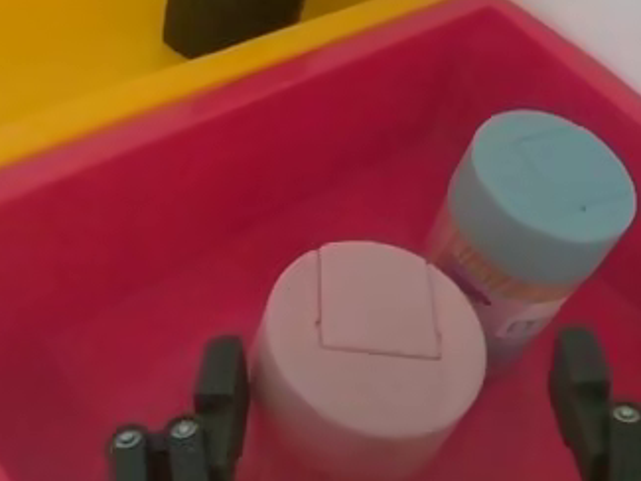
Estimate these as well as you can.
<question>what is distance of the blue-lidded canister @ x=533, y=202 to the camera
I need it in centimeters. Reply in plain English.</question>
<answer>Estimated at 20.0 cm.</answer>
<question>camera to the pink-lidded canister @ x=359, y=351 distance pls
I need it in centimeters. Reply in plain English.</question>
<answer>16.2 cm or so.</answer>
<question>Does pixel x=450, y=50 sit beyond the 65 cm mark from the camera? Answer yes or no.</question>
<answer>No</answer>
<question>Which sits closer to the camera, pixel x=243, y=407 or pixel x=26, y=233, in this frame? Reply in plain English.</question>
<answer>Pretty sure it's pixel x=243, y=407.</answer>
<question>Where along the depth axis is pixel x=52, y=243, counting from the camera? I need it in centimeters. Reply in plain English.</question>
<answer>20.4 cm from the camera.</answer>
